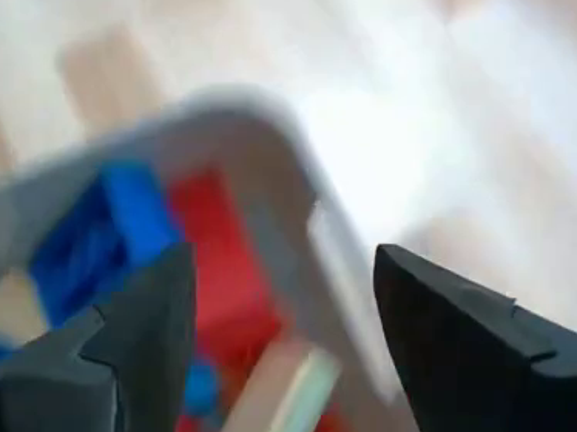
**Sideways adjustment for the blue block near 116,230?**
4.9 centimetres to the left to line up with the blue block near 116,230.

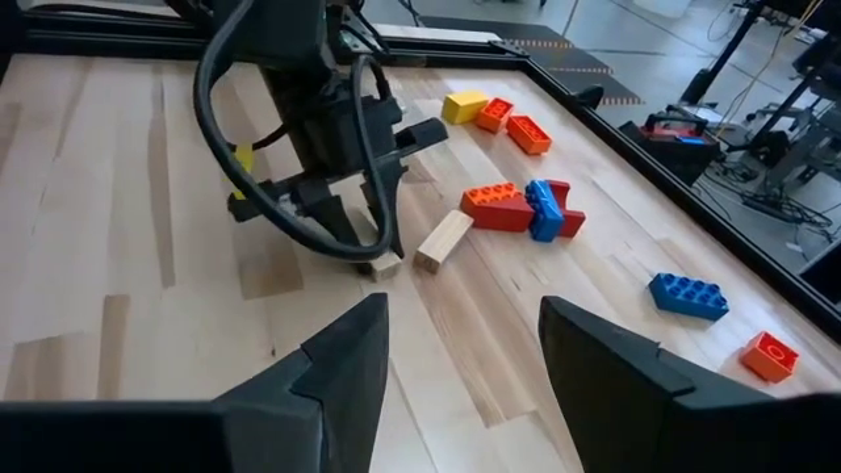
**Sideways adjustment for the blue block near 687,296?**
23.6 centimetres to the right to line up with the blue block near 687,296.

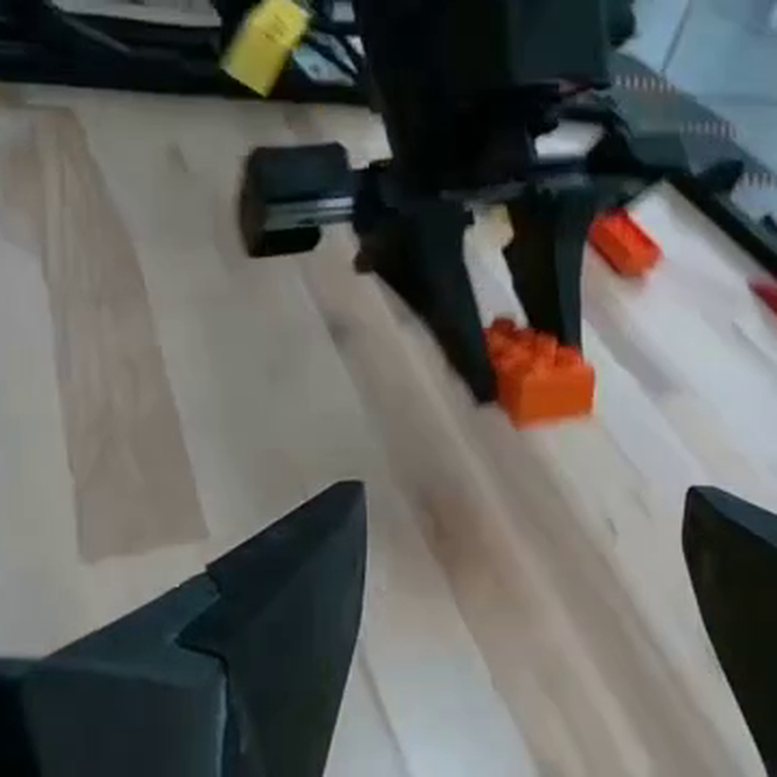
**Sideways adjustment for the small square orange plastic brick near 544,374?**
1.7 centimetres to the right to line up with the small square orange plastic brick near 544,374.

